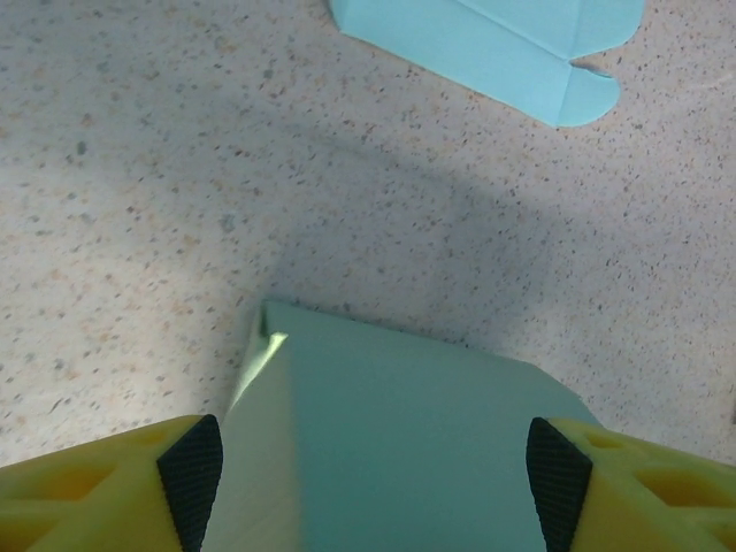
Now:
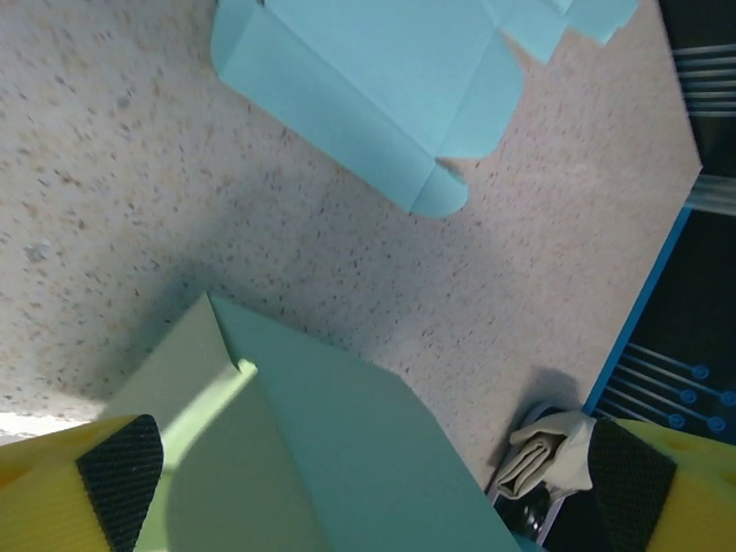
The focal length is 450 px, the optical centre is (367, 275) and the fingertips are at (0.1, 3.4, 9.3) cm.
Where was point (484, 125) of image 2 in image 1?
[617, 9]
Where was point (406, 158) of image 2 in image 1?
[538, 69]
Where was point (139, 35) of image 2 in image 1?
[269, 10]
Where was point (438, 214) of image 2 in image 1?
[590, 119]
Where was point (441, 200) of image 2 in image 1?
[588, 104]
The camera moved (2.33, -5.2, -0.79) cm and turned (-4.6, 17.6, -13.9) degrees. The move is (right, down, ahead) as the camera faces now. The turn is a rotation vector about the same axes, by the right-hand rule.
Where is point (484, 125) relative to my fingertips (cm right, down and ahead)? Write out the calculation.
Match in image 1: (617, 9)
Lens distortion: small
With the camera's turn undone = (617, 9) rotated by (4.6, -17.6, 13.9) degrees = (519, 44)
Parallax in y = 44 - 125 = -81 px
Pixels from centre = 44 - 275 = -231 px
Depth = (focal length · move down - pixels from centre · move ahead) / parallax = (450 · (-5.2) - (-231) · (-0.79)) / (-81) = (-2340 - 182.49) / (-81) = -2522.49 / (-81) = 31.1 cm
Right of the camera = (x - centre x) · depth / focal length = (484 - 367) · 31.1 / 450 = 8.1 cm
Down from the camera = (y - centre y) · depth / focal length = (125 - 275) · 31.1 / 450 = -10.4 cm
Offset = (right, down, depth) - fingertips = (8.1, -10.4, 31.1) - (0.1, 3.4, 9.3) = (8.0, -13.8, 21.8) cm
Between the fingers? no
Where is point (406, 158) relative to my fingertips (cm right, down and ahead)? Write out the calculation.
Match in image 1: (538, 69)
Lens distortion: small
With the camera's turn undone = (538, 69) rotated by (4.6, -17.6, 13.9) degrees = (442, 72)
Parallax in y = 72 - 158 = -86 px
Pixels from centre = 72 - 275 = -203 px
Depth = (focal length · move down - pixels from centre · move ahead) / parallax = (450 · (-5.2) - (-203) · (-0.79)) / (-86) = (-2340 - 160.37) / (-86) = -2500.37 / (-86) = 29.1 cm
Right of the camera = (x - centre x) · depth / focal length = (406 - 367) · 29.1 / 450 = 2.5 cm
Down from the camera = (y - centre y) · depth / focal length = (158 - 275) · 29.1 / 450 = -7.6 cm
Offset = (right, down, depth) - fingertips = (2.5, -7.6, 29.1) - (0.1, 3.4, 9.3) = (2.4, -11.0, 19.8) cm
Between the fingers? no
